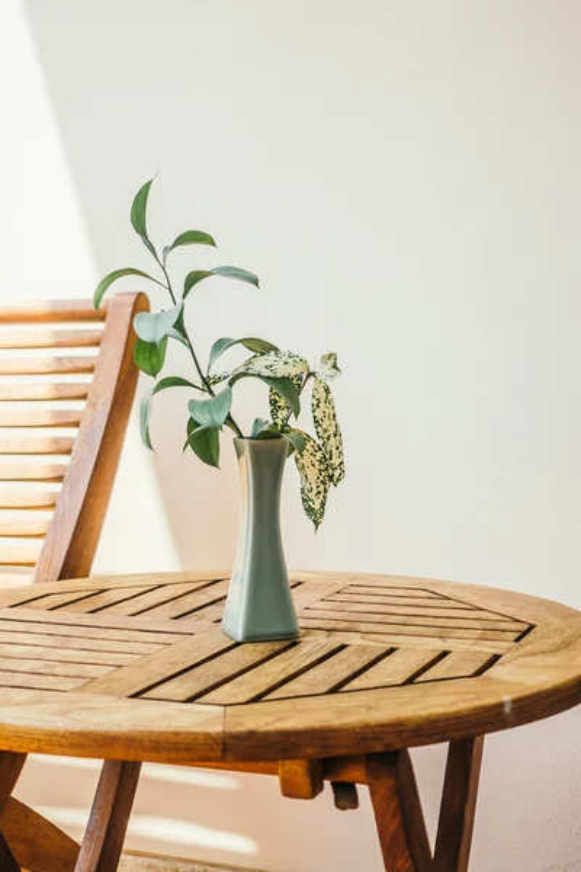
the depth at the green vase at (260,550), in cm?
approximately 174.8cm
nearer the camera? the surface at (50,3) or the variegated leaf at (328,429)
the variegated leaf at (328,429)
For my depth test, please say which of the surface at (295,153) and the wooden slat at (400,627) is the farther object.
the surface at (295,153)
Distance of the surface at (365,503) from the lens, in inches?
approximately 96.0in
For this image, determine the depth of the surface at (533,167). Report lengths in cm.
approximately 232.5cm
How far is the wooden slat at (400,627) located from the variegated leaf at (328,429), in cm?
approximately 23.6cm
